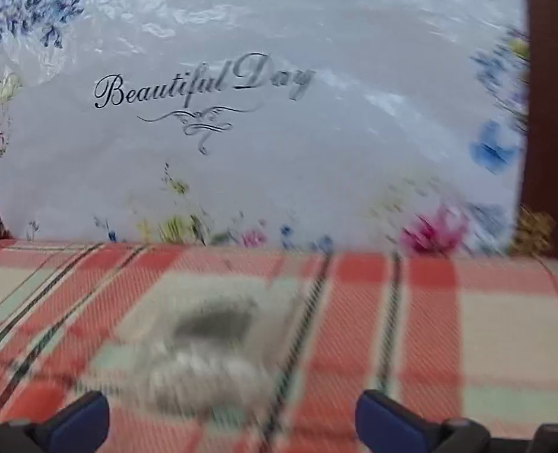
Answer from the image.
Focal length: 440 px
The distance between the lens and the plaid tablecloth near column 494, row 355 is 209 mm.
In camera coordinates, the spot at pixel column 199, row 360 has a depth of 185 mm.
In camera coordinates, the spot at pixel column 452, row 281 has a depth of 270 mm.
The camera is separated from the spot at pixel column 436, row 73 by 272 mm.
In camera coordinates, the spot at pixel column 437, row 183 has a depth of 302 mm.
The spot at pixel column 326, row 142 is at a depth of 305 mm.
